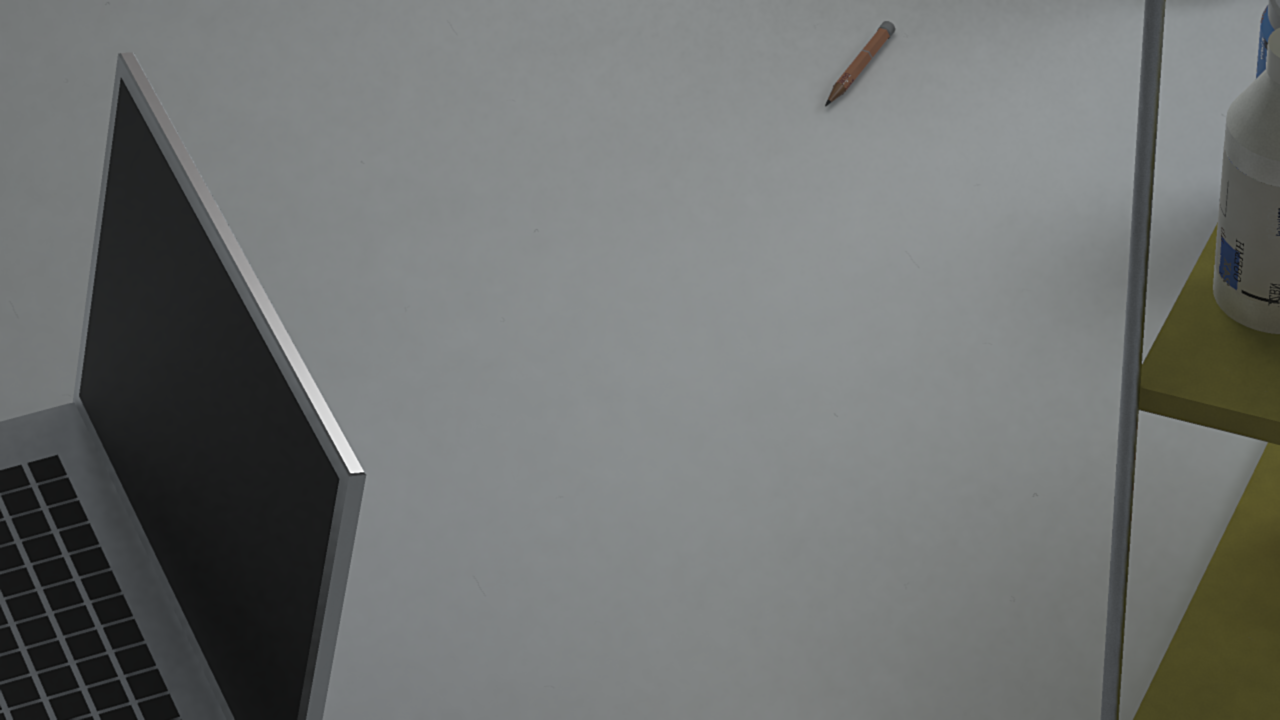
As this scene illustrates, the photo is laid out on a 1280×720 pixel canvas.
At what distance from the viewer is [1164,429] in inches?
86.71

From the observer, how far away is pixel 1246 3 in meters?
2.49

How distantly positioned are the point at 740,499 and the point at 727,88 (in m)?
0.35

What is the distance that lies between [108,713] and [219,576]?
0.09m

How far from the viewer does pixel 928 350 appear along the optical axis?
2.26m

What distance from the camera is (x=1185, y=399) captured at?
1840 mm

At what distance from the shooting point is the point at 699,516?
7.082 ft

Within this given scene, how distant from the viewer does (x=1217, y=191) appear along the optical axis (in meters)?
2.36

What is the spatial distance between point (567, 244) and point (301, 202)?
0.15 meters

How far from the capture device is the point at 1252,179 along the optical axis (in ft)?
6.00

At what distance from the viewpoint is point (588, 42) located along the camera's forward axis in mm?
2479

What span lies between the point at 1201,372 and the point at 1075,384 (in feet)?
1.25

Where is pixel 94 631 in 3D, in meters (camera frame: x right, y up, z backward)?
(-0.262, -0.131, -2.084)

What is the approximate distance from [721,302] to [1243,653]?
37.9 centimetres

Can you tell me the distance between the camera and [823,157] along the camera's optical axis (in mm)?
2389

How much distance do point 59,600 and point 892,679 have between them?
1.330 ft

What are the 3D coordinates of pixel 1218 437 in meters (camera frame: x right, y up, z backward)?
(0.293, -0.039, -2.197)

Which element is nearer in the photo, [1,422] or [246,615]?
[246,615]

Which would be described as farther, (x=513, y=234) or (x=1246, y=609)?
(x=513, y=234)

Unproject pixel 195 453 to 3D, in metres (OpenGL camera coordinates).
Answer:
(-0.210, -0.044, -2.045)
